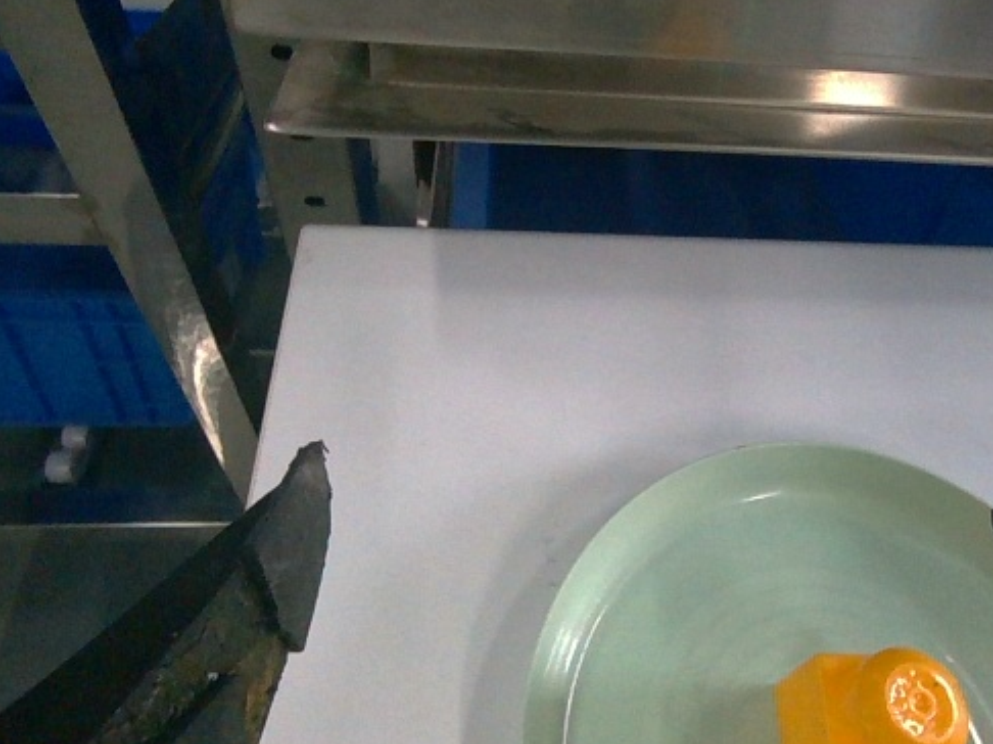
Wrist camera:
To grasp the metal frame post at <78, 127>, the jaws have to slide left.
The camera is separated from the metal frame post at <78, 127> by thirty-nine centimetres.
